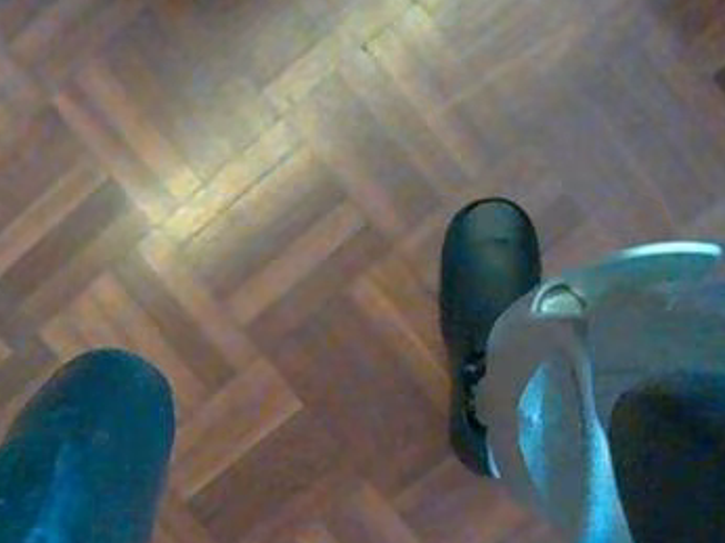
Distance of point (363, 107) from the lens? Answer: Roughly 0.632m
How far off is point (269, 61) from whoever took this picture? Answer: Roughly 0.637m
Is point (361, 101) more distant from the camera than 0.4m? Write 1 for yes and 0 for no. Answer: 1
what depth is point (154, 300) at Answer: Roughly 0.642m
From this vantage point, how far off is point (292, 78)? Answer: Roughly 0.637m
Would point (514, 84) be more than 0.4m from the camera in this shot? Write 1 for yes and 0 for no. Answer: 1
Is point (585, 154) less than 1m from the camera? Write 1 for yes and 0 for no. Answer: 1
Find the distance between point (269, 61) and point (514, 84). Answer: Roughly 0.180m
